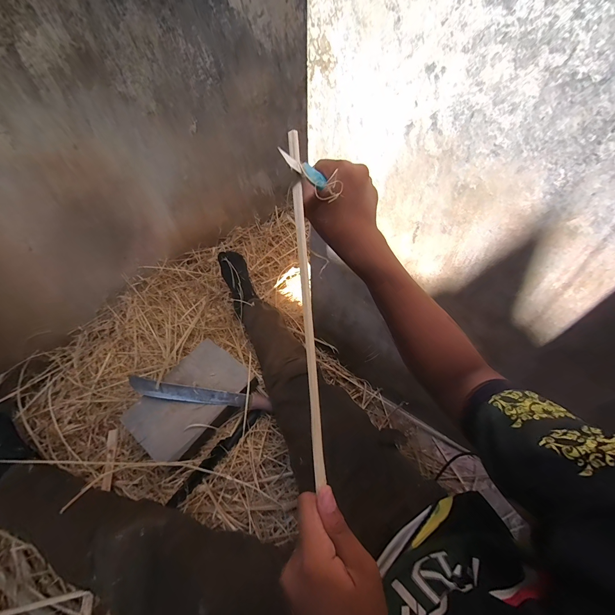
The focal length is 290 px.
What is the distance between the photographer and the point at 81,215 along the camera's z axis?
0.79 metres

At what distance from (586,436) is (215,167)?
45.40 inches

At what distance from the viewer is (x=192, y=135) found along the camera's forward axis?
3.009 ft

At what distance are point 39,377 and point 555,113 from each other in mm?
1214

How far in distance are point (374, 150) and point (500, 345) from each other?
1.336 ft

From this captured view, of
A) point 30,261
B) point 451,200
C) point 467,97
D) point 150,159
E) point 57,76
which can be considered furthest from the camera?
point 150,159

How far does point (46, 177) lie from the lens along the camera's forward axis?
68.1 centimetres

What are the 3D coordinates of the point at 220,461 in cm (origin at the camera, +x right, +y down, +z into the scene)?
(-20.3, 35.8, 67.5)

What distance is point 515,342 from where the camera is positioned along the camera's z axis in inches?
19.80

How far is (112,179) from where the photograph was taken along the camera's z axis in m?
0.80

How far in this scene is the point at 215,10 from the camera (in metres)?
0.80

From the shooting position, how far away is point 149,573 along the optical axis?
0.40 meters

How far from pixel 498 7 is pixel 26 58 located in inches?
32.16

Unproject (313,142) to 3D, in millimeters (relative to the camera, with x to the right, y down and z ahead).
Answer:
(10, -278, 486)

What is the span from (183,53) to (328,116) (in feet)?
2.10

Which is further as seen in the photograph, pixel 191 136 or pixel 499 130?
pixel 191 136

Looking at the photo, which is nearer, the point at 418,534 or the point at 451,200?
the point at 418,534

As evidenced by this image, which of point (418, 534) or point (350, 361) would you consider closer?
point (418, 534)

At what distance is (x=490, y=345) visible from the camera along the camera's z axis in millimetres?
544

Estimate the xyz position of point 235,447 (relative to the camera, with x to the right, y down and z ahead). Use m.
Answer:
(-0.173, 0.335, 0.693)

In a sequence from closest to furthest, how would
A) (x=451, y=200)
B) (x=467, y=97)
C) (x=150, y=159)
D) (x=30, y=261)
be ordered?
(x=467, y=97)
(x=451, y=200)
(x=30, y=261)
(x=150, y=159)

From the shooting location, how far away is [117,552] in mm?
431

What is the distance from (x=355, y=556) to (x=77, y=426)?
2.644ft
